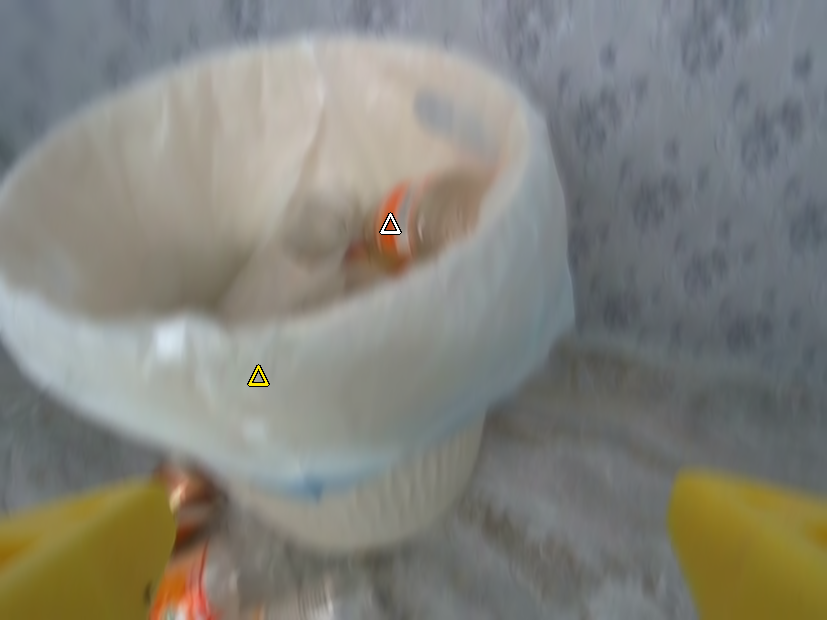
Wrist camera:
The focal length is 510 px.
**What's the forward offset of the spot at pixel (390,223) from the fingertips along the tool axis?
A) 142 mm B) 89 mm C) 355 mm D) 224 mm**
D

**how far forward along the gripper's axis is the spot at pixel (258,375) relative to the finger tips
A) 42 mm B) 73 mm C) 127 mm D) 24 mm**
B

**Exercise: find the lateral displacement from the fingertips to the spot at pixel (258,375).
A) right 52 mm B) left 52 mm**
B

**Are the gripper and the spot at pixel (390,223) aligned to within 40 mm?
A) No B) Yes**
B

